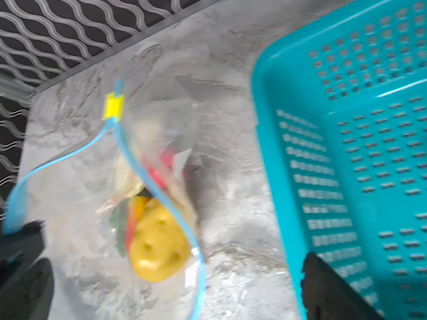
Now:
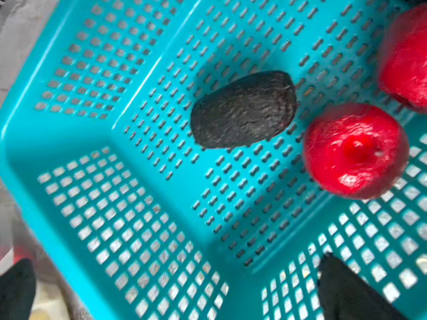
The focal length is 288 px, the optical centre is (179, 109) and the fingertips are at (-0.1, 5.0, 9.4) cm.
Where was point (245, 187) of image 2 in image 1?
out of view
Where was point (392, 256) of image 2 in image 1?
out of view
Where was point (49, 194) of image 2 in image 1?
[281, 128]
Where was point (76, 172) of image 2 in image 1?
[298, 127]
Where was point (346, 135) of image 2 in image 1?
out of view
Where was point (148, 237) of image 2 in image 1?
[318, 226]
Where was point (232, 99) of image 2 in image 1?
out of view
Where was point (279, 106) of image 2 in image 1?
out of view
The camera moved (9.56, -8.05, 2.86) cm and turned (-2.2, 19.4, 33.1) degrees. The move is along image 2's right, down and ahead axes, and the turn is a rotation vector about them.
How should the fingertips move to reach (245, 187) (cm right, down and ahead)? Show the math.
In image 1: out of view, so can't triangulate
Depth ≈ 25.1 cm
Right of the camera ≈ 5.8 cm
Down from the camera ≈ 6.3 cm
From the fingertips = (right, down, depth) − fingertips = (5.8, 6.3, 25.1) − (-0.1, 5.0, 9.4) = (5.9, 1.3, 15.7) cm
Is that point where the fingertips would close? no
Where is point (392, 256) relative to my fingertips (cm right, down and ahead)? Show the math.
In image 1: out of view, so can't triangulate
Depth ≈ 16.3 cm
Right of the camera ≈ 12.2 cm
Down from the camera ≈ 7.8 cm
From the fingertips = (right, down, depth) − fingertips = (12.2, 7.8, 16.3) − (-0.1, 5.0, 9.4) = (12.3, 2.8, 6.9) cm
Is that point where the fingertips would close? no
